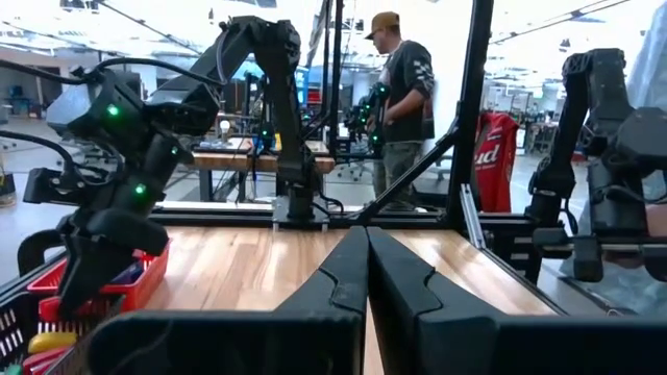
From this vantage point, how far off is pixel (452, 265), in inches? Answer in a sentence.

Relative to the camera, pixel (452, 265) sits at a depth of 24.4 inches.

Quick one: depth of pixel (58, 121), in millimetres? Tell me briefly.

Measured from the camera, pixel (58, 121) is 319 millimetres away.

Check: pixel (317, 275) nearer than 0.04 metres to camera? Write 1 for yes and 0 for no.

0

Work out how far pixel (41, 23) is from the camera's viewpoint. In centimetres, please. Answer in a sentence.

From where the picture was taken, pixel (41, 23) is about 423.4 centimetres away.

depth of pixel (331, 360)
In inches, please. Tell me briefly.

The camera is separated from pixel (331, 360) by 1.4 inches.

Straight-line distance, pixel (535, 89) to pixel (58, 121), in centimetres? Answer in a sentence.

A string stretched from pixel (535, 89) to pixel (58, 121) would measure 554.6 centimetres.

